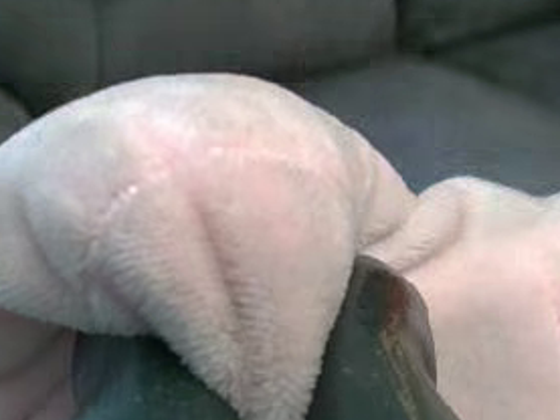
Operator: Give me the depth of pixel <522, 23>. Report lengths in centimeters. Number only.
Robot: 101.2
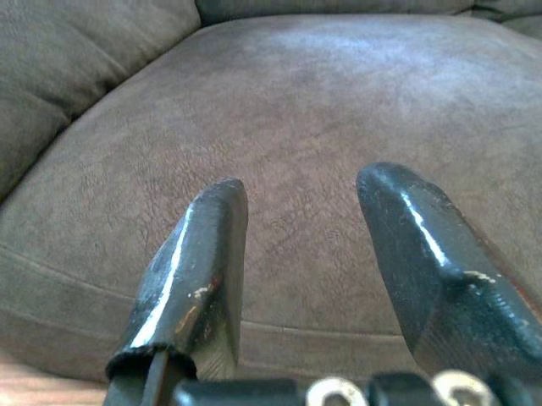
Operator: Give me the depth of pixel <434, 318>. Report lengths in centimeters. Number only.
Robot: 6.2
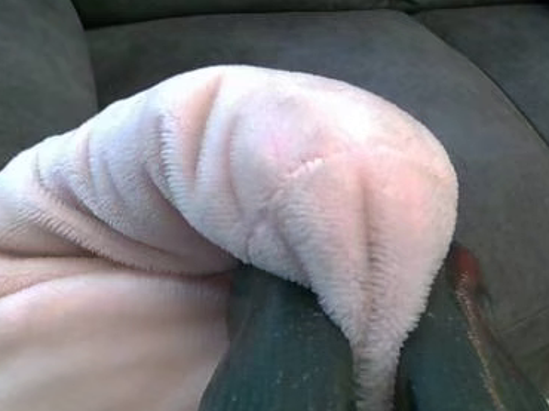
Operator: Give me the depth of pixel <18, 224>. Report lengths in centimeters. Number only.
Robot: 11.2
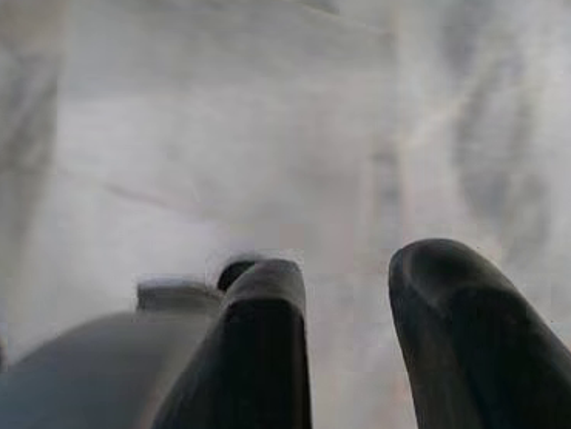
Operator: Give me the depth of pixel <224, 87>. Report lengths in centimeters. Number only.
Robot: 62.2
